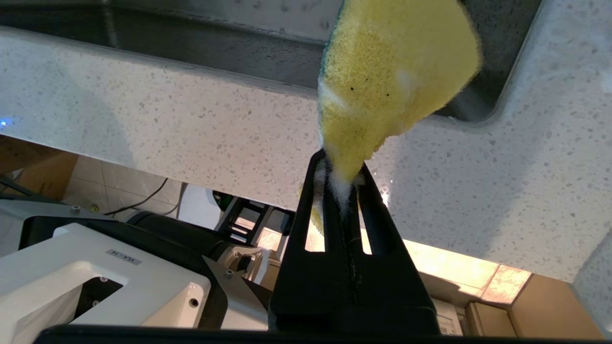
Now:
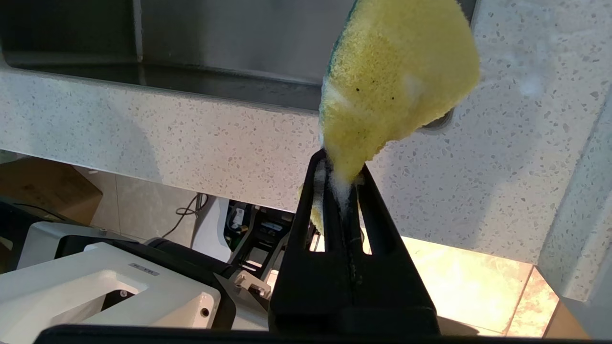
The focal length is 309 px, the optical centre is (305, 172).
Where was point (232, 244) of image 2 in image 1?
[221, 203]
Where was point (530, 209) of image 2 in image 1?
[578, 226]
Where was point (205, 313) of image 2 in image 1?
[195, 303]
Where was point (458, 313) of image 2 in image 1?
[442, 270]
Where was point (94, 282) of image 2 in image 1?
[66, 275]
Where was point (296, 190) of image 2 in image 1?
[298, 188]
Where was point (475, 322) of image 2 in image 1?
[457, 278]
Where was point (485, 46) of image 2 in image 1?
[568, 22]
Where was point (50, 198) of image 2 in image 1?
[24, 150]
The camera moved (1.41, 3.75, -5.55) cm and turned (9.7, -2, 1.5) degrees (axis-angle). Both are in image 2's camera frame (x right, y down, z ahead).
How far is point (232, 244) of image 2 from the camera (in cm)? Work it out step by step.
Same point in image 1: (221, 203)
Lens distortion: small
Without the rotation = (221, 203) rotated by (-9.7, 2, -1.5) degrees = (232, 259)
Disparity in y = 259 − 244 = 15 px
Pixels from centre = 259 − 172 = 87 px
Depth = (focal length × move down − pixels from centre × move ahead) / disparity = (309 × 3.75 − 87 × (-5.55)) / 15 = (1158.75 − (-482.85)) / 15 = 1641.6 / 15 = 109.4 cm
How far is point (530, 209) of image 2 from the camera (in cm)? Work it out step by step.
Same point in image 1: (578, 226)
Lens distortion: small
Without the rotation = (578, 226) rotated by (-9.7, 2, -1.5) degrees = (613, 277)
Disparity in x = 613 − 530 = 83 px
Pixels from centre = 613 − 305 = 308 px
Depth = (focal length × move right − pixels from centre × move ahead) / disparity = (309 × 1.41 − 308 × (-5.55)) / 83 = (435.69 − (-1709.4)) / 83 = 2145.09 / 83 = 25.8 cm
